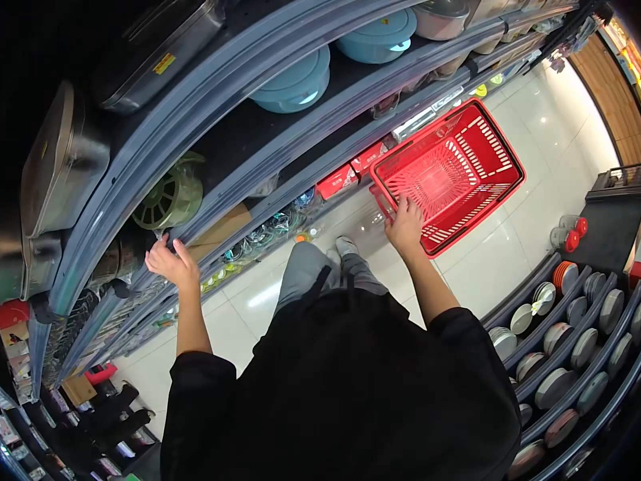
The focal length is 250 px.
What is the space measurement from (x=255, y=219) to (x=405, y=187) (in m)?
0.555

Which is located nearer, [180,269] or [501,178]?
[180,269]

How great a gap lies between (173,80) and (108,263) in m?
0.376

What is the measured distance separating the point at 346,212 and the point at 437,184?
22.25 inches

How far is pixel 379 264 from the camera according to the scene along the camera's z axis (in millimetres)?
1225

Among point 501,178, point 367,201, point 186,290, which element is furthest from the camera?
point 367,201

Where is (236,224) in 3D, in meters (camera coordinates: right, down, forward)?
(-0.246, -0.047, 0.701)

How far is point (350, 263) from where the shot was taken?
121.1cm

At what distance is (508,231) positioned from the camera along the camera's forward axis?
4.379 feet

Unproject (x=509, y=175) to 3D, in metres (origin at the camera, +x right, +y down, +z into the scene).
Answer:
(0.658, -0.213, 0.645)

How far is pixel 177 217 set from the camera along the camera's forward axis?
0.382 m

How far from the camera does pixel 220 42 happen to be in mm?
160

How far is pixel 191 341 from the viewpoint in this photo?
39.2cm

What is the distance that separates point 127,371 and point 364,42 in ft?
9.072

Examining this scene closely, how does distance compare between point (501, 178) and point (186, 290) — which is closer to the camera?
point (186, 290)

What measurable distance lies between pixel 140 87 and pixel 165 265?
1.185 ft

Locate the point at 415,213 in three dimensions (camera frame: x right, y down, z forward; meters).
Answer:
(0.236, -0.064, 0.577)

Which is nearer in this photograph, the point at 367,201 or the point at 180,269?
the point at 180,269

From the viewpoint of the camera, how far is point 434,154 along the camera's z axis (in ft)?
2.798

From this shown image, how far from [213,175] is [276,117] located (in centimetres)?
17.4

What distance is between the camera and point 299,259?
752 millimetres

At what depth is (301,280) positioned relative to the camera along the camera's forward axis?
673mm

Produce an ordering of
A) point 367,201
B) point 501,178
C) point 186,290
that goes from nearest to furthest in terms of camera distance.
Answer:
1. point 186,290
2. point 501,178
3. point 367,201
